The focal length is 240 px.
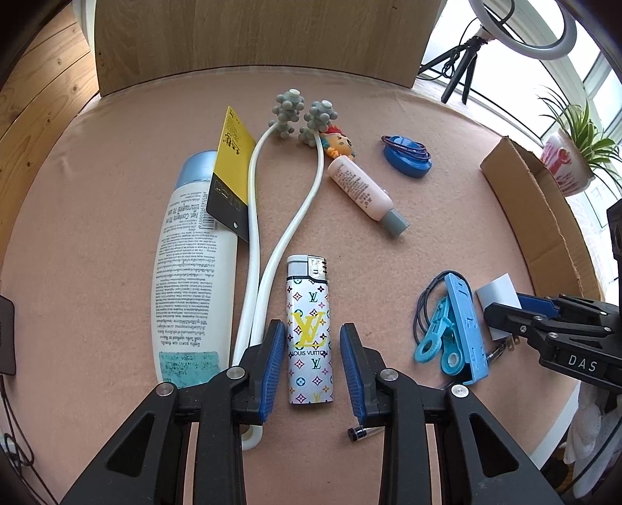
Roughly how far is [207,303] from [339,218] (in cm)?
10.4

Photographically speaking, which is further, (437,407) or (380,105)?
(380,105)

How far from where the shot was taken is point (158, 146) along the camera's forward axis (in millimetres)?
162

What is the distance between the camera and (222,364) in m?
0.098

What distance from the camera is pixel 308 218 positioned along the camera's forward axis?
0.159 metres

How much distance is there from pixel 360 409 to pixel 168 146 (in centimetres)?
22.9

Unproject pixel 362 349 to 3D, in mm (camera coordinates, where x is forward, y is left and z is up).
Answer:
(97, -22, -36)

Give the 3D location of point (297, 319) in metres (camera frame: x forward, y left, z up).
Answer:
(0.121, 0.008, -0.028)

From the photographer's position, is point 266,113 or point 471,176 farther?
point 471,176

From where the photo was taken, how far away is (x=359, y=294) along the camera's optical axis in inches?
5.67

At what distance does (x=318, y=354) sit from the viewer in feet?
0.379

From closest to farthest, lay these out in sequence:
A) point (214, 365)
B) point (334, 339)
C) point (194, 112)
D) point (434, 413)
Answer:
1. point (434, 413)
2. point (214, 365)
3. point (334, 339)
4. point (194, 112)

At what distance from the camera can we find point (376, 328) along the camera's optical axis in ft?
0.450

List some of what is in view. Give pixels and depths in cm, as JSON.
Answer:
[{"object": "white lotion bottle", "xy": [191, 280], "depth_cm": 10.2}, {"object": "patterned lighter", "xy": [310, 330], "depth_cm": 11.9}, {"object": "pink bottle", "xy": [364, 188], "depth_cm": 15.7}, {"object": "massager", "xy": [253, 221], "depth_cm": 13.5}, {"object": "blue lid", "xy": [406, 155], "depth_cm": 19.1}]

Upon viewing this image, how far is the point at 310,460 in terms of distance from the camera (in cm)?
9.9

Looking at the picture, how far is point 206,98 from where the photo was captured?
0.202 meters

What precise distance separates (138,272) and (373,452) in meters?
0.179

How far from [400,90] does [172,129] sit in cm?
35.7
